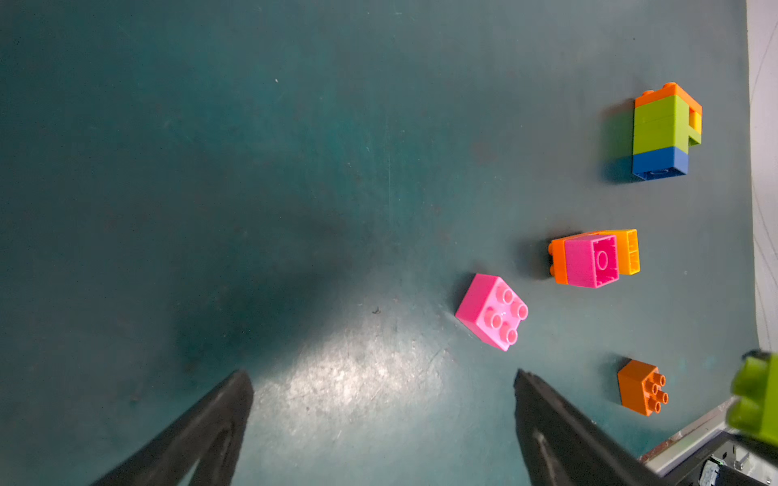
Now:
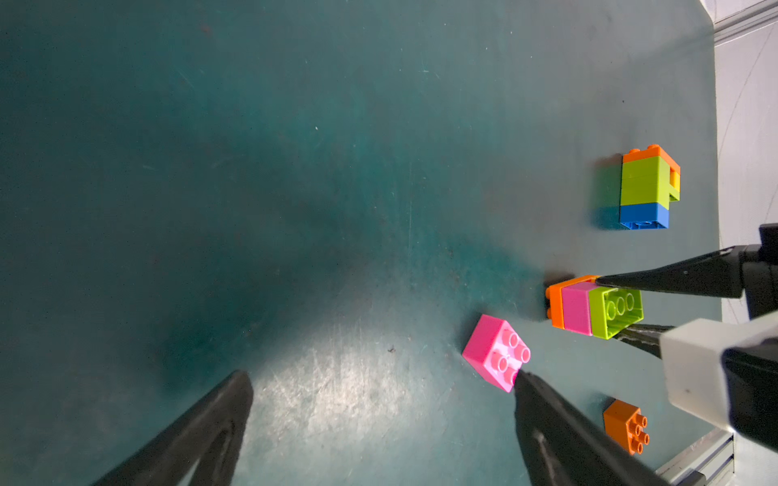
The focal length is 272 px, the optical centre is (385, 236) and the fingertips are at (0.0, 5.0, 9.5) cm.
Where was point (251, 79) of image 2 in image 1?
[199, 31]
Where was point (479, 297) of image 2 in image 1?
[472, 256]
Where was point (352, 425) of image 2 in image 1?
[338, 388]
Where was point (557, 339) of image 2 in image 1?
[561, 297]
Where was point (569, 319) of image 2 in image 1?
[573, 274]
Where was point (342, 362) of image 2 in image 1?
[322, 325]
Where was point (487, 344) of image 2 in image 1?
[481, 303]
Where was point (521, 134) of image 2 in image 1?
[514, 81]
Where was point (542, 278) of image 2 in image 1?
[544, 234]
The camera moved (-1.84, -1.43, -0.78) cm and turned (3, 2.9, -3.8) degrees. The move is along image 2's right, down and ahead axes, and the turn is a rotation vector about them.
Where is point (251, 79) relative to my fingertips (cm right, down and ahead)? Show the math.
In image 1: (199, 31)
Lens distortion: small
Without the rotation = (199, 31) rotated by (-3, -2.9, 3.8) degrees = (200, 34)
Disparity in x = 200 − 251 = -51 px
Pixels from centre = 200 − 385 = -185 px
Depth = (focal length × move right − pixels from centre × move ahead) / disparity = (272 × (-1.84) − (-185) × (-0.78)) / (-51) = (-500.48 − 144.3) / (-51) = -644.78 / (-51) = 12.6 cm
Right of the camera ≈ -6.2 cm
Down from the camera ≈ -6.8 cm
From the fingertips = (right, down, depth) − fingertips = (-6.2, -6.8, 12.6) − (0.0, 5.0, 9.5) = (-6.2, -11.8, 3.1) cm
Is that point where the fingertips would close? no
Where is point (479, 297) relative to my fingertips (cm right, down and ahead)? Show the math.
In image 1: (472, 256)
Lens distortion: small
Without the rotation = (472, 256) rotated by (-3, -2.9, 3.8) degrees = (456, 275)
Disparity in x = 456 − 479 = -23 px
Pixels from centre = 456 − 385 = 71 px
Depth = (focal length × move right − pixels from centre × move ahead) / disparity = (272 × (-1.84) − 71 × (-0.78)) / (-23) = (-500.48 − (-55.38)) / (-23) = -445.1 / (-23) = 19.4 cm
Right of the camera ≈ 6.7 cm
Down from the camera ≈ 4.1 cm
From the fingertips = (right, down, depth) − fingertips = (6.7, 4.1, 19.4) − (0.0, 5.0, 9.5) = (6.7, -0.9, 9.9) cm
Is that point where the fingertips would close? no
